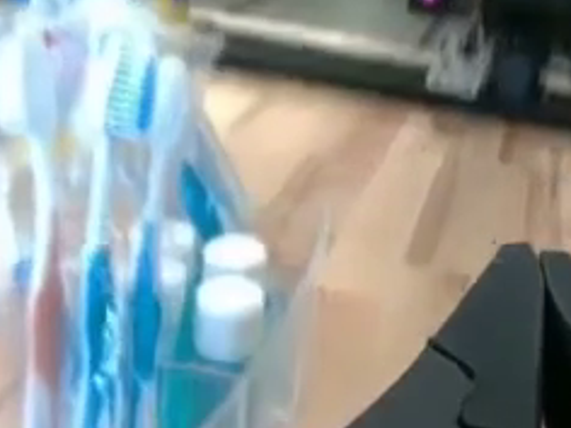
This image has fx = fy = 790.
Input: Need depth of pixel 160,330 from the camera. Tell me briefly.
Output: The distance from the camera to pixel 160,330 is 261 millimeters.
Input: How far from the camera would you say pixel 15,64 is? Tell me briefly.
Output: Pixel 15,64 has a depth from the camera of 249 millimeters.
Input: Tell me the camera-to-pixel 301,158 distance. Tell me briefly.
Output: Pixel 301,158 has a depth from the camera of 504 millimeters.
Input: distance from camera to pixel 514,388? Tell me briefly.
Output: Pixel 514,388 lies at roughly 66 millimeters from the camera.
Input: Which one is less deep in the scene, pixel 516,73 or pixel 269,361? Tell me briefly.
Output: Looking at pixel 516,73 and pixel 269,361, the camera sits closer to pixel 269,361.
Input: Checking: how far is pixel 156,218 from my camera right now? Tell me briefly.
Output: The z-distance from the camera to pixel 156,218 is 262 millimeters.
